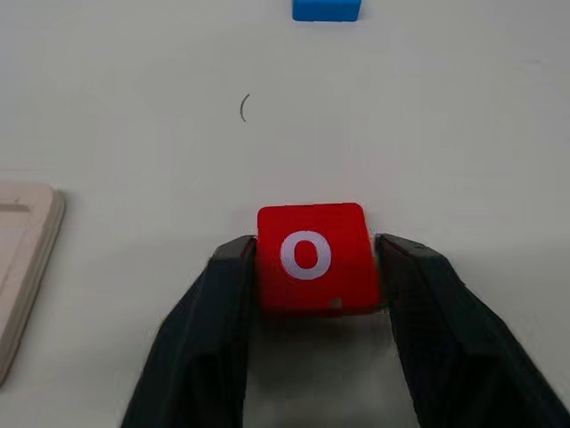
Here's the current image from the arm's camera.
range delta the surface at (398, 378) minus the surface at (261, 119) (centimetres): -5
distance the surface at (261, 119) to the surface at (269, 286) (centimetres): 7
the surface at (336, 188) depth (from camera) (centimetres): 12
